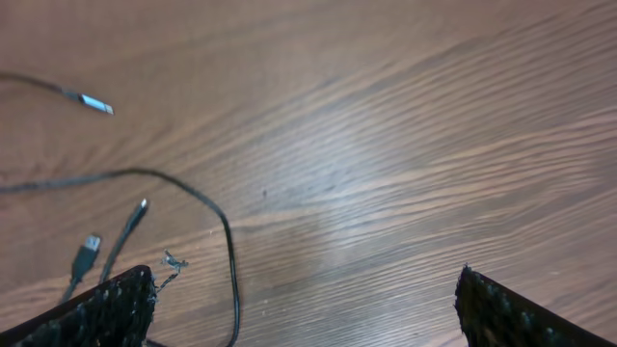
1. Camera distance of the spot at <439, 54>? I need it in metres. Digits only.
0.347
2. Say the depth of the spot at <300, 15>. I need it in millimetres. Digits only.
356
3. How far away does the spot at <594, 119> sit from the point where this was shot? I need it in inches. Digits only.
13.1
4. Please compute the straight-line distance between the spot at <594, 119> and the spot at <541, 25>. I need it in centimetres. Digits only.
11.9
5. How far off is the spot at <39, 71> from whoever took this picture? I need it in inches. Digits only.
13.7
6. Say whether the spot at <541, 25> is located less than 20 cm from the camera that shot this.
Nope.
